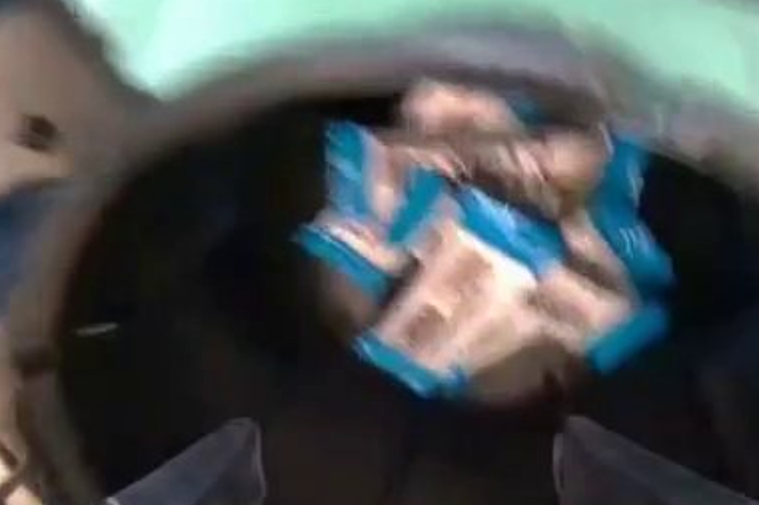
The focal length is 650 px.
Measured along the approach axis, the fingertips are short of the black bucket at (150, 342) by 63 mm.
With respect to the gripper tips, the lateral displacement of the black bucket is 65 mm to the left.
